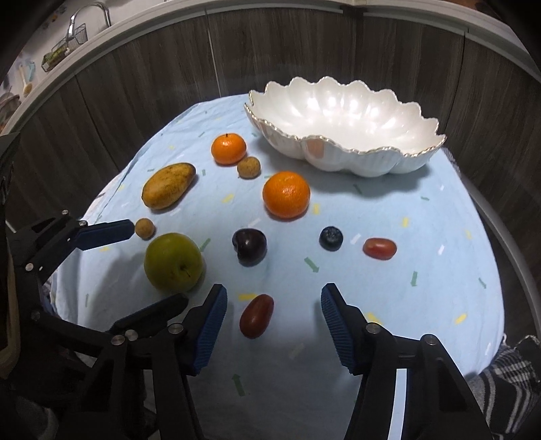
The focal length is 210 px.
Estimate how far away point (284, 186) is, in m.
0.181
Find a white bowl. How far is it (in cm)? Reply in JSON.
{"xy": [331, 124], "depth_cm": 31.0}
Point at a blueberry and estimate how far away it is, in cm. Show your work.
Location: (331, 239)
Opposite edges: (325, 249), (336, 227)
Size in the image = √((336 − 325)² + (249 − 227)²) = 25 px
Actual size ≈ 2.1 cm
Depth = focal length × actual size ÷ size in the image = 210 × 2.1 ÷ 25 = 17.6 cm
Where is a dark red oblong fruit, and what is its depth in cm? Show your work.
Location: (256, 315)
Opposite edges: (244, 309), (269, 322)
Size in the image = √((269 − 244)² + (322 − 309)²) = 28 px
Actual size ≈ 1.9 cm
Depth = focal length × actual size ÷ size in the image = 210 × 1.9 ÷ 28 = 14.2 cm
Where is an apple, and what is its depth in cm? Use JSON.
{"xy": [173, 260], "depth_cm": 13.3}
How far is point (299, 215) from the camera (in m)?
0.201
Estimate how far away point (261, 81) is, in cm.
48.4
